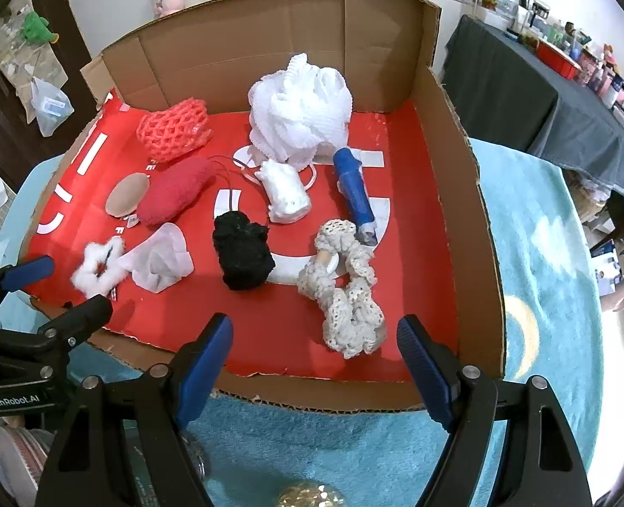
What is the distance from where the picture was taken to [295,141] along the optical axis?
180 millimetres

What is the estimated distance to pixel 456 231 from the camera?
0.436 ft

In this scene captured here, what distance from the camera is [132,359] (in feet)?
0.37

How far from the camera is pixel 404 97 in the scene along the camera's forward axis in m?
0.22

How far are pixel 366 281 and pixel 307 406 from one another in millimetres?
76

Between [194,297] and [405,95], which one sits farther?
[405,95]

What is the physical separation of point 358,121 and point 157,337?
0.26 m

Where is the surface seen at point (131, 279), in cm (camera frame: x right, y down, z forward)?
(-14.4, 2.2, 17.3)

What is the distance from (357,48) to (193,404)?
26.9 centimetres

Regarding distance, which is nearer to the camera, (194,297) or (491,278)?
(491,278)

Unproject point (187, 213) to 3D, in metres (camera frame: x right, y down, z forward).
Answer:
(-0.103, -0.033, 0.197)

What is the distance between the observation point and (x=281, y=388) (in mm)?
118

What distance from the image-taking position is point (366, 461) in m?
0.12

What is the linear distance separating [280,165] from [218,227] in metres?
0.07

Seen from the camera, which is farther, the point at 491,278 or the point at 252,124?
the point at 252,124

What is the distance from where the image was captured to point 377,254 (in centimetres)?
17.4

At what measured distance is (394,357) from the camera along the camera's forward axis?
14.2 cm

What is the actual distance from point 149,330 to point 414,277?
185 mm

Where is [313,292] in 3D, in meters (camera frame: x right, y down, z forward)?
(0.001, 0.021, 0.141)

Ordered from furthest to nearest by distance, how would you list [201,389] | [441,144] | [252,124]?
[252,124] > [441,144] > [201,389]

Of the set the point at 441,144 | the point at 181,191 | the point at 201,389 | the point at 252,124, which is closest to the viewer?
the point at 201,389

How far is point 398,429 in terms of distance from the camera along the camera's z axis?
0.414ft

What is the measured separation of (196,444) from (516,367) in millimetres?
226
